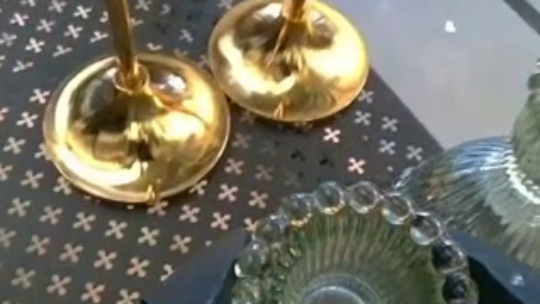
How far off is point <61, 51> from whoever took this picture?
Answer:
It's 22.1 cm away.
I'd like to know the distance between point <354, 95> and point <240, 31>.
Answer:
I get 5.2 cm.
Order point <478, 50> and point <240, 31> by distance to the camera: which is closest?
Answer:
Point <240, 31>, by the look of it.
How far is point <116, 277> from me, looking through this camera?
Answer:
It's roughly 17.8 cm from the lens.
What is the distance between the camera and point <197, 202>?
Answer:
The depth is 19.4 cm.
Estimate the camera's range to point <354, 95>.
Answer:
Estimated at 21.8 cm.
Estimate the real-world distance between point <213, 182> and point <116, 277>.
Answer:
approx 4.6 cm
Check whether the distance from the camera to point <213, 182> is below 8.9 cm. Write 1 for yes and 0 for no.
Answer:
0
